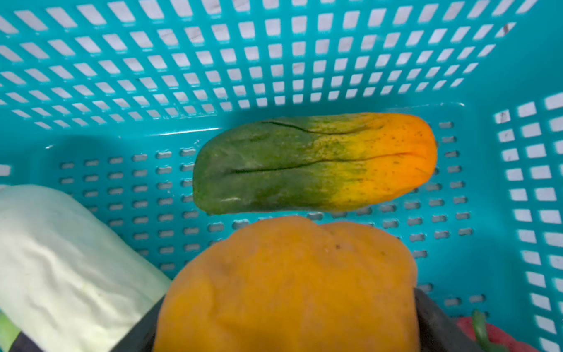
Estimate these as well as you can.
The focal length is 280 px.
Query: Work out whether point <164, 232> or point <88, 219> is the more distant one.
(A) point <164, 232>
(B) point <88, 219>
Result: (A)
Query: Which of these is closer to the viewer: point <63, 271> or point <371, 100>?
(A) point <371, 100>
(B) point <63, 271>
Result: (B)
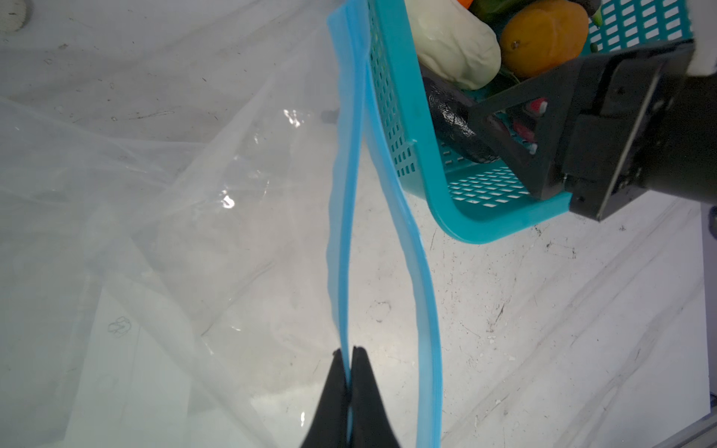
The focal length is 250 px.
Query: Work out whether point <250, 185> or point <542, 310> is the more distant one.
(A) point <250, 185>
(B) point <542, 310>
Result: (B)
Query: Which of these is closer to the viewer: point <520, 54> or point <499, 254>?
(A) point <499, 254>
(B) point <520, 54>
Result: (B)
